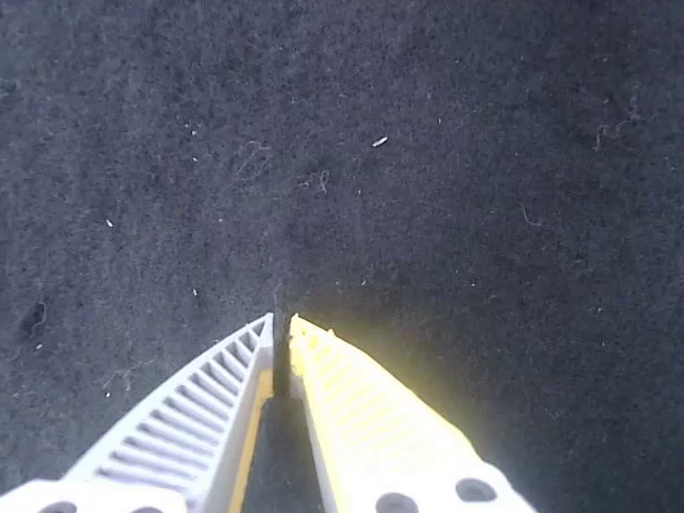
How far does the camera sit from the surface at (482, 74) (centimeters)? Return JSON.

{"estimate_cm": 14.5}

How far does the camera sit from the surface at (599, 156) (centimeters)? Return JSON.

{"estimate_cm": 14.2}

How far does the camera sit from the surface at (235, 231) (centimeters)? Return JSON.

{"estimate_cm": 14.1}

How far does the camera sit from the surface at (26, 244) (centimeters)? Return JSON.

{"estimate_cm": 14.2}

How far does the camera sit from the surface at (534, 430) (centimeters)? Return JSON.

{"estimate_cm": 13.5}

